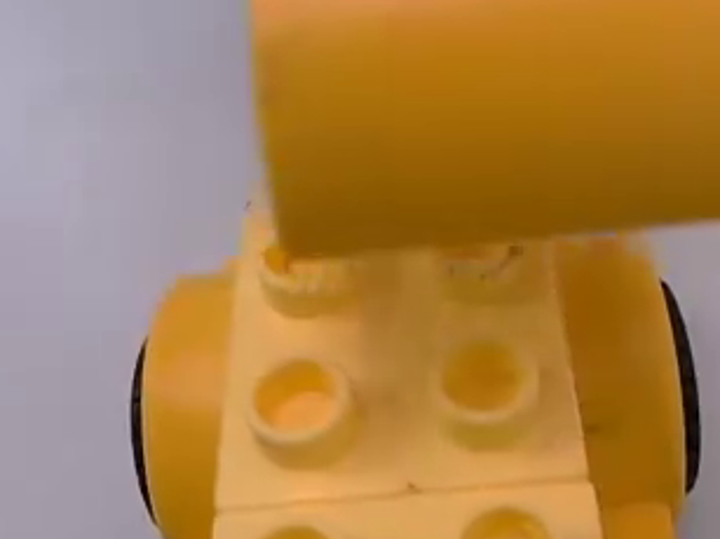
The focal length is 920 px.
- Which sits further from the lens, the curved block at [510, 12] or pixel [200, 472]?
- Pixel [200, 472]
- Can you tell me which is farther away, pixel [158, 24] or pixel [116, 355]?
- Pixel [158, 24]
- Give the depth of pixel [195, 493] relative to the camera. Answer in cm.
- Around 9.2 cm
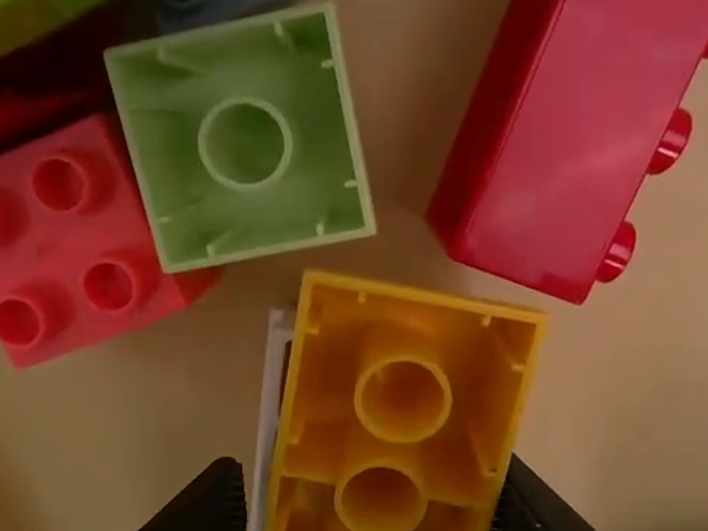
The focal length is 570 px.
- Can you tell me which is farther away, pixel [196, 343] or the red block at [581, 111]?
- Pixel [196, 343]
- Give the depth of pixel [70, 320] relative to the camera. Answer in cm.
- Around 9.2 cm
